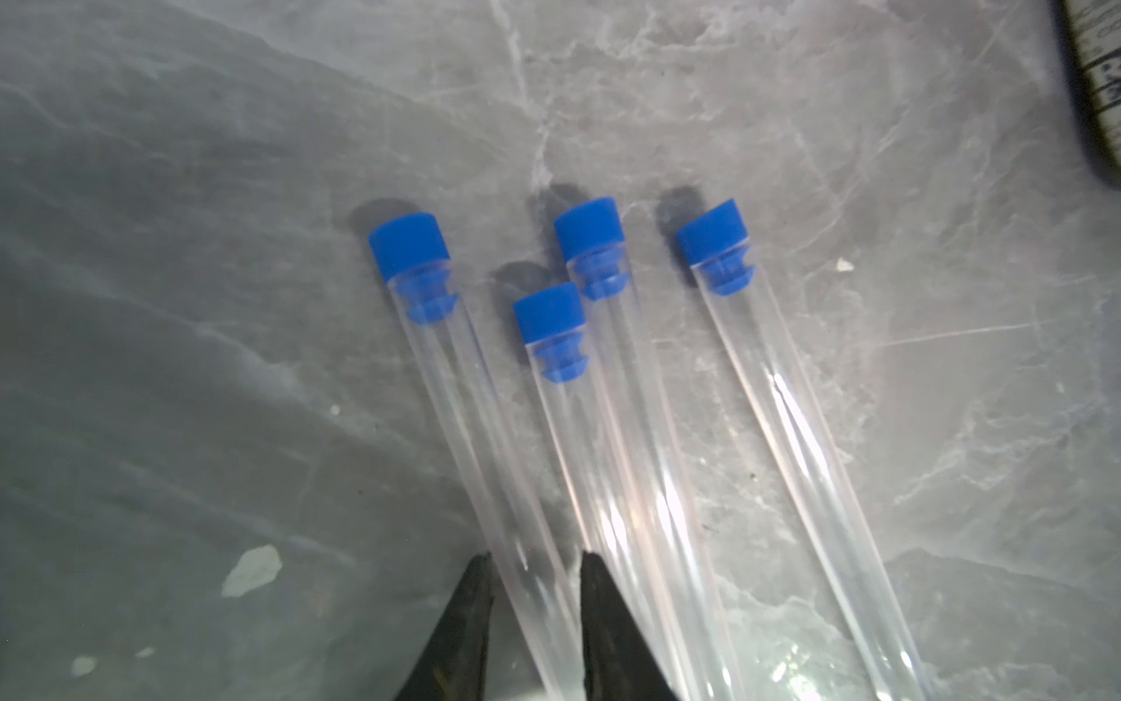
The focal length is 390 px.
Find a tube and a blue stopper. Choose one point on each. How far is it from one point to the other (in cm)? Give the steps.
Tube: at (873, 621), depth ≈ 12.3 cm
Blue stopper: at (550, 315), depth ≈ 9.0 cm
Offset in the image plane ≈ 13.4 cm
Depth offset = 12.3 − 9.0 = 3.3 cm
Straight-line distance = √(offset in the image plane² + depth offset²) = √(13.4² + 3.3²) = 13.8 cm
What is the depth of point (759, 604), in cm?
11.5
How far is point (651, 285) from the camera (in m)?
0.107
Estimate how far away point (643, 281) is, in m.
0.106
